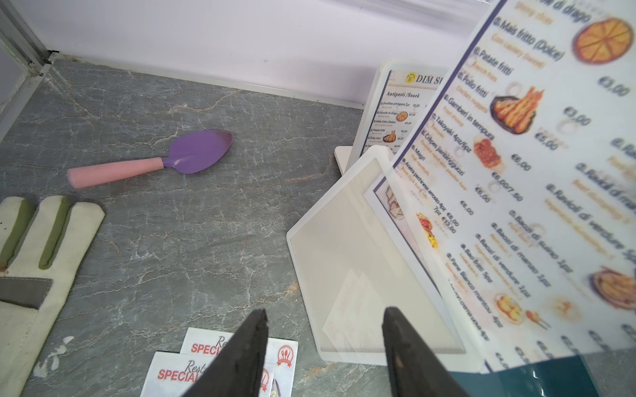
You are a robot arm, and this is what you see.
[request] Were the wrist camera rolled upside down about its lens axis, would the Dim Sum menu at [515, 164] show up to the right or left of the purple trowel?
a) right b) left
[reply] b
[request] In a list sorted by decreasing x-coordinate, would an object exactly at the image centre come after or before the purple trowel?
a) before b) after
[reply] a
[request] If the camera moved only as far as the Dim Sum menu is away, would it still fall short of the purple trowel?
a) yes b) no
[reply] a
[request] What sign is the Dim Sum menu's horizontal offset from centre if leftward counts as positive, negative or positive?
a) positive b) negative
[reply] b
